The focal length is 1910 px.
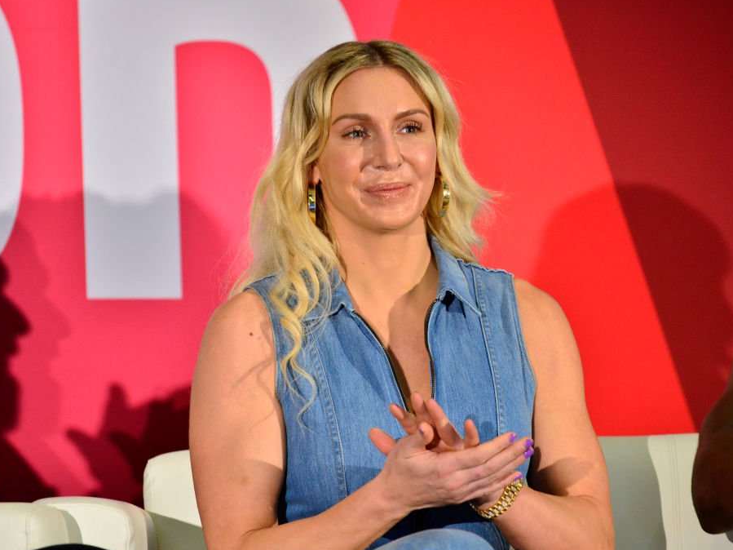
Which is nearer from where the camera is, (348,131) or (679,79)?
(348,131)

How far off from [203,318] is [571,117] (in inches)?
52.1

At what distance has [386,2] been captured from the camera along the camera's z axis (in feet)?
19.6

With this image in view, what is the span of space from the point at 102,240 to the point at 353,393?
2.21 metres

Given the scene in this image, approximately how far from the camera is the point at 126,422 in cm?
593

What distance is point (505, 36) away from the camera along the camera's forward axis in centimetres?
602

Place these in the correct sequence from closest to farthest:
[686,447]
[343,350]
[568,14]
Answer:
[343,350], [686,447], [568,14]

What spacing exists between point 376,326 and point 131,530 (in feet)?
3.03

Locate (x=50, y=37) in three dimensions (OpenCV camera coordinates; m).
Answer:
(-0.97, -0.73, 5.88)

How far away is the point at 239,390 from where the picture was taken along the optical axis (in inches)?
147

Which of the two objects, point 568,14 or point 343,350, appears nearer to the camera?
point 343,350

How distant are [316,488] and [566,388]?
64cm

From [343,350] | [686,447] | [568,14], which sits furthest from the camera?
[568,14]

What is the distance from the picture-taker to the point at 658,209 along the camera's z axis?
609cm

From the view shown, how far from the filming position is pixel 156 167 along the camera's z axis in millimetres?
5893

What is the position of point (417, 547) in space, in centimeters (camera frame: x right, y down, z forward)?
(8, 43, 299)

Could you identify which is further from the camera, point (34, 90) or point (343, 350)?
point (34, 90)

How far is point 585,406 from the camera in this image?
400cm

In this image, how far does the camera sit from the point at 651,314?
6109 millimetres

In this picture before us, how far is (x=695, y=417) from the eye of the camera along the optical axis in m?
6.15

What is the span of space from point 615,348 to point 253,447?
262 cm

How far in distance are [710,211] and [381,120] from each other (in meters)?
2.30

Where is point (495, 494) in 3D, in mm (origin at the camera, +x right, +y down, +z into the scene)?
(227, 387, 3358)
